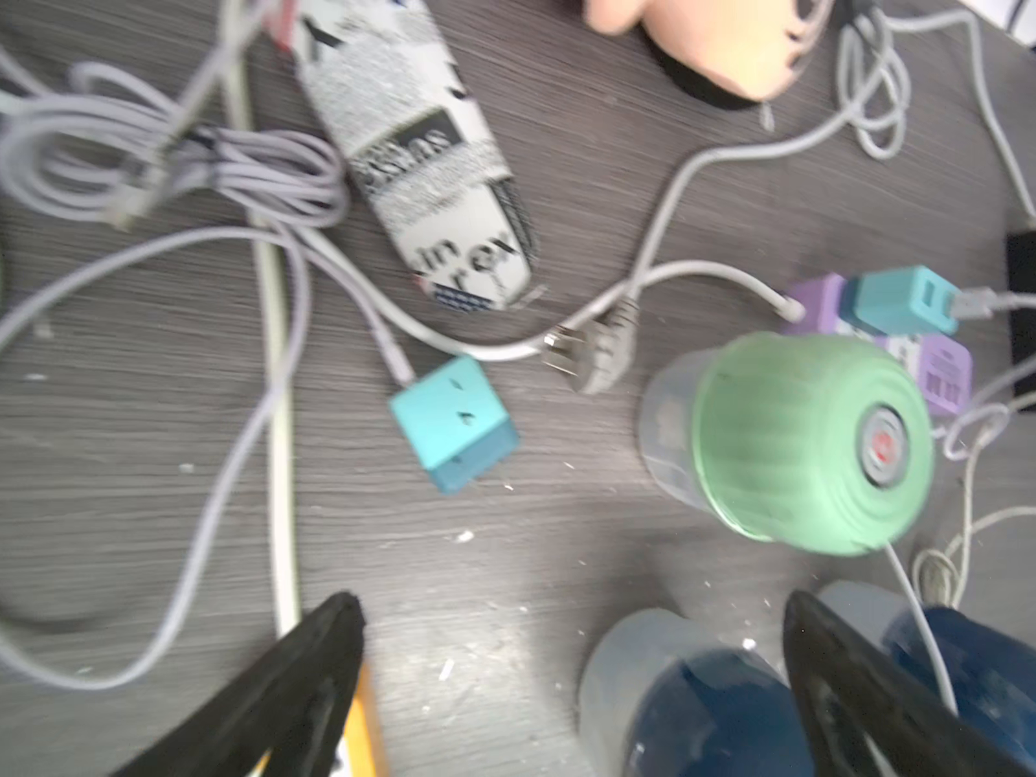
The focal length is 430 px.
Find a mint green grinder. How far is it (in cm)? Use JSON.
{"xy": [781, 427], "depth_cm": 15.3}
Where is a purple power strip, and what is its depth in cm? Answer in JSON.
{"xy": [937, 360], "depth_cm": 31.0}
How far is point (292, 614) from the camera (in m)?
0.177
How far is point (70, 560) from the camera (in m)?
0.155
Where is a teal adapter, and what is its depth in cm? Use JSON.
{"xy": [449, 411], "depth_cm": 18.3}
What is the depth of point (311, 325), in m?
0.188
